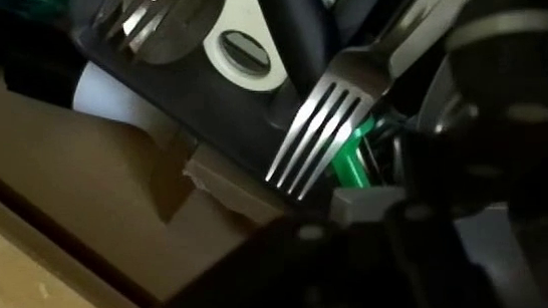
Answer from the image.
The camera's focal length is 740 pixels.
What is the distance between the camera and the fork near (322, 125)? 32.4 centimeters
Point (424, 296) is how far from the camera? 9.7 centimeters
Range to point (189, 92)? 38.1 centimeters
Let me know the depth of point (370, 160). 34.1 centimeters
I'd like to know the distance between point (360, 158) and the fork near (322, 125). 2.8 centimeters
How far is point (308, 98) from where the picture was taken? 31.9 centimeters
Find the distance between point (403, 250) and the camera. 11.5 centimeters
